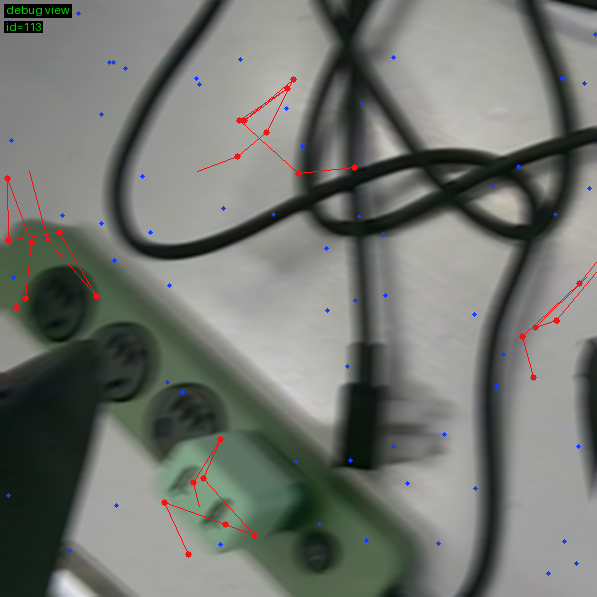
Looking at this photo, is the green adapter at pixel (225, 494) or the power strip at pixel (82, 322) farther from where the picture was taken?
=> power strip
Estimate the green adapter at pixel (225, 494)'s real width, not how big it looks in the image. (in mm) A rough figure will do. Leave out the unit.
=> 50
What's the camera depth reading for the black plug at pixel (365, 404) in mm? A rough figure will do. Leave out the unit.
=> 344
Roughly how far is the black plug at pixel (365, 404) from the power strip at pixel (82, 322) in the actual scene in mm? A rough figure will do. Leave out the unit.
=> 146
